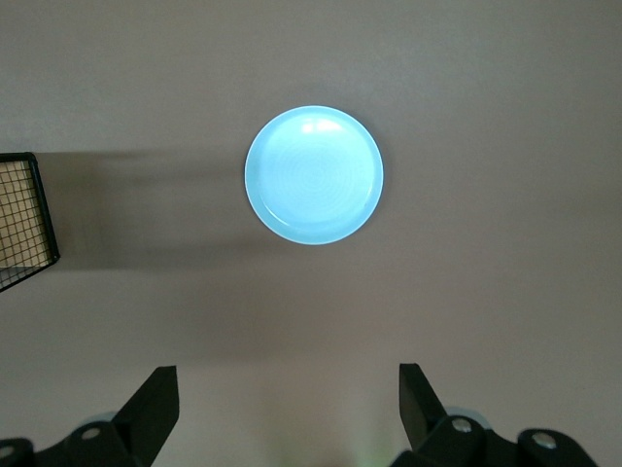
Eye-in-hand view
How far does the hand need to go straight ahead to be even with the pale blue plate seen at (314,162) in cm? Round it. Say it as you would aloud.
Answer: thirty-seven centimetres
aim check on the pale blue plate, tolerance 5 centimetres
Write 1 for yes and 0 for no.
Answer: 0
